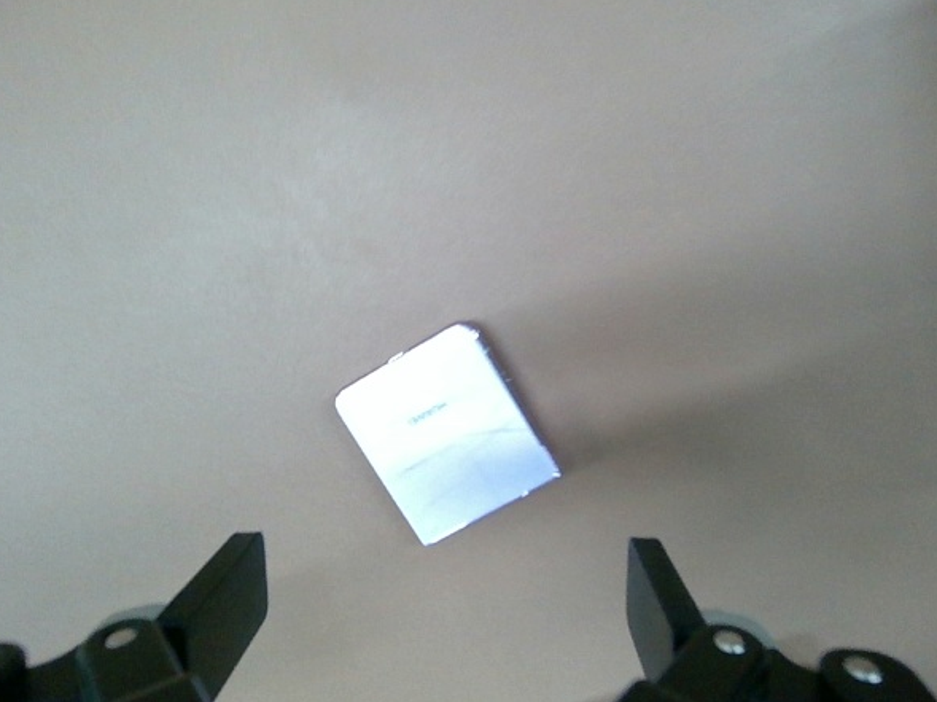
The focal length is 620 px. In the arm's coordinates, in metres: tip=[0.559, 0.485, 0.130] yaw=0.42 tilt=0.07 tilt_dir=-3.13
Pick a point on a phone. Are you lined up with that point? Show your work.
Phone: pixel (446, 433)
Spot straight below the gripper: (483, 435)
Error right in the picture ≈ -0.017 m
Error up in the picture ≈ 0.001 m
Picture right, in the arm's axes = (cos(yaw), sin(yaw)) = (cos(0.42), sin(0.42)) = (0.913, 0.408)
Picture up, in the arm's axes = (-sin(yaw), cos(yaw)) = (-0.408, 0.913)
Move = error right * picture right + error up * picture up = -0.017 * (0.913, 0.408) + 0.001 * (-0.408, 0.913) = (-0.016, -0.006) m
New position = tip + move = (0.559, 0.485) + (-0.016, -0.006) = (0.543, 0.479) m
Length of the move = sqrt((-0.016)^2 + (-0.006)^2) = 0.017 m
Lined up (within 0.02 m)? 0.017 < 0.02, so yes
